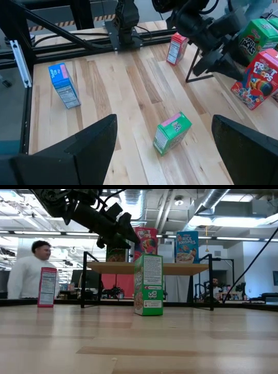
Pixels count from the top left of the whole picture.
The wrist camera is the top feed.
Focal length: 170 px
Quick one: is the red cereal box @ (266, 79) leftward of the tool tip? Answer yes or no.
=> no
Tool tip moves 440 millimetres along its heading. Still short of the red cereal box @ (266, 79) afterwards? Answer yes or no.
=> no
